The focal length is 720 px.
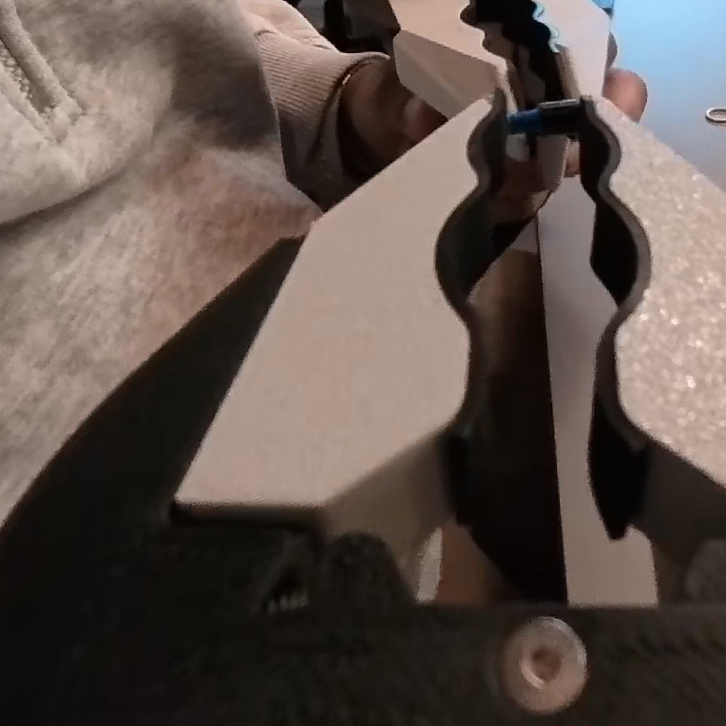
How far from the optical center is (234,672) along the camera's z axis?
0.198ft

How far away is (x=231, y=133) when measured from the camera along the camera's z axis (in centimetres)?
25.4

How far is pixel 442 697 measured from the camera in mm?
56

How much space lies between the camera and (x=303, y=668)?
0.195ft

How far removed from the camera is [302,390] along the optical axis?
8.1 cm

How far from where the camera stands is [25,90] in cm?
16.6

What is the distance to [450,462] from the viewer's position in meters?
0.075

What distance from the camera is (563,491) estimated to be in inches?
8.41

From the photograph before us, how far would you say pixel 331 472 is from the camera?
74mm
